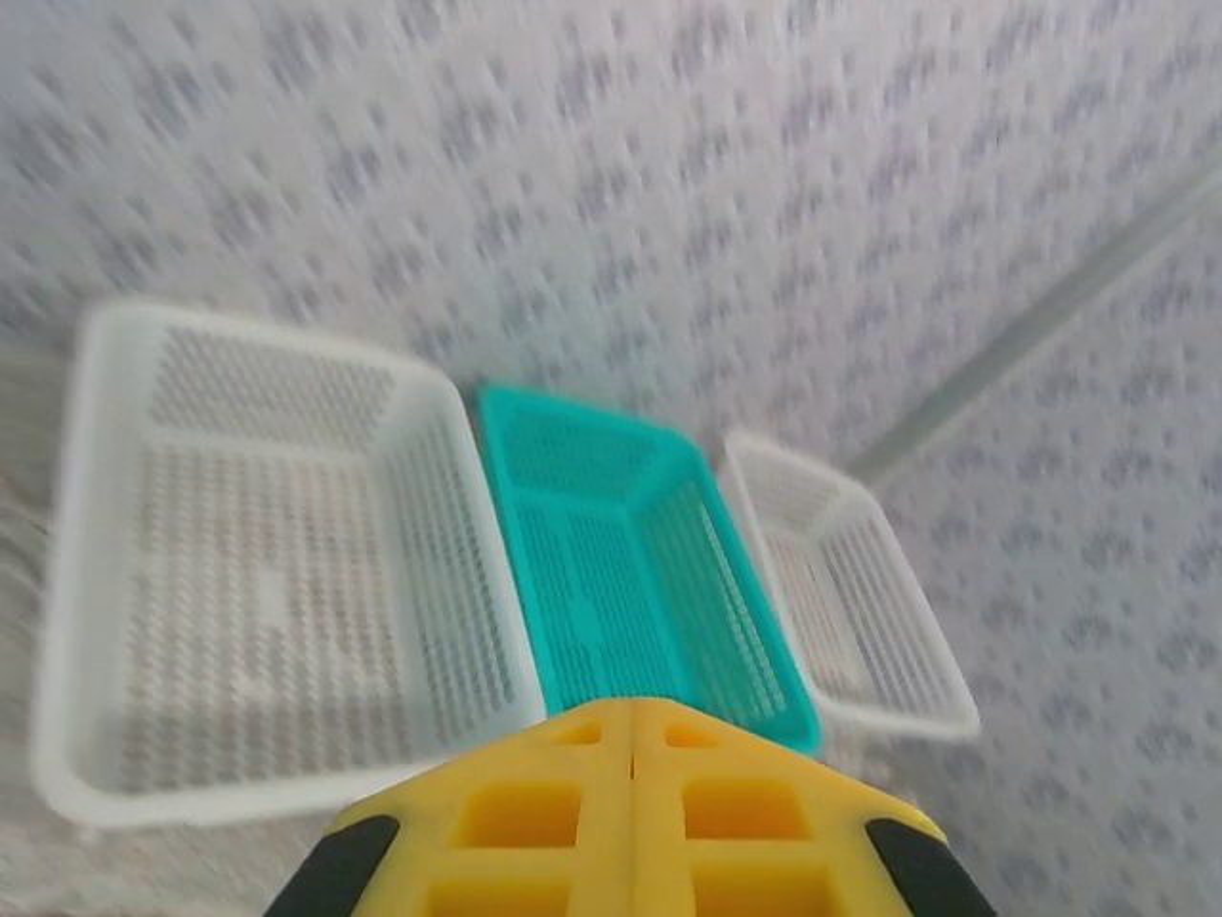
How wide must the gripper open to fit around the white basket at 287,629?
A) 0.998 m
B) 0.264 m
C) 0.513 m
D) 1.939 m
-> B
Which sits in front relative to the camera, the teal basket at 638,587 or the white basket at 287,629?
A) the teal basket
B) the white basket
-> B
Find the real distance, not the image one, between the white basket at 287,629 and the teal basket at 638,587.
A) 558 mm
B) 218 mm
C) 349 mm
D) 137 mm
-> C
